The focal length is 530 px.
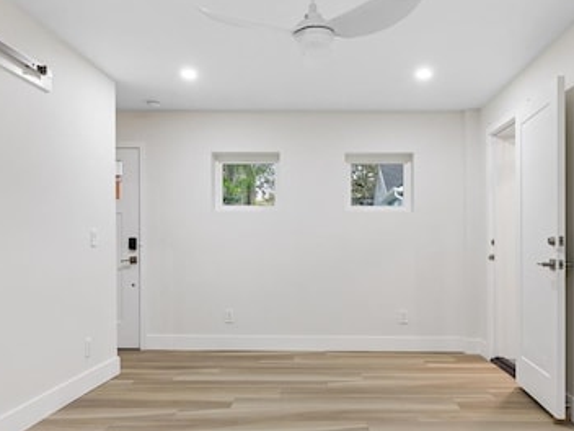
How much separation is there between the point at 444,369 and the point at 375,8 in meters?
2.98

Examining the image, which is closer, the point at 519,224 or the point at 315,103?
the point at 519,224

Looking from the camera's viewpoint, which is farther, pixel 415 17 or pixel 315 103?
pixel 315 103

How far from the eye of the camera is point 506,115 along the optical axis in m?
4.16

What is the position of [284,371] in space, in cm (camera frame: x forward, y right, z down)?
(421, -1, 125)

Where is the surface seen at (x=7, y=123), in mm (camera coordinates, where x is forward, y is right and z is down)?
(2978, -1441, -472)

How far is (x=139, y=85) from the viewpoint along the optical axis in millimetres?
4402

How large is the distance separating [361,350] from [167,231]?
217cm

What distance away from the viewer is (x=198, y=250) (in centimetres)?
519

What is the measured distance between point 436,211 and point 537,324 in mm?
1979

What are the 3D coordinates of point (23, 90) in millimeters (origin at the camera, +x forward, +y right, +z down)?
(3132, -1426, -675)

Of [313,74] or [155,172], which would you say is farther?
[155,172]

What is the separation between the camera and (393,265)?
4988mm

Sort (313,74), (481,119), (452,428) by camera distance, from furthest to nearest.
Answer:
(481,119)
(313,74)
(452,428)

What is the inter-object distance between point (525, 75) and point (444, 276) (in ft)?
6.56

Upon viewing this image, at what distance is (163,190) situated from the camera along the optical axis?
5.25 meters

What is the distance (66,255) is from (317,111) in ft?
8.71

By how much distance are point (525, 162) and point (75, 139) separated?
298 cm

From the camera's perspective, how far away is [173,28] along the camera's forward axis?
3.23 m

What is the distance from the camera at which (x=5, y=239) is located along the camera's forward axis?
2906 mm

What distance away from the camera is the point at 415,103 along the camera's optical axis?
4744 mm

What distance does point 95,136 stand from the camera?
400 cm

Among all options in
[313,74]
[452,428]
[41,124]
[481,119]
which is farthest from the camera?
[481,119]
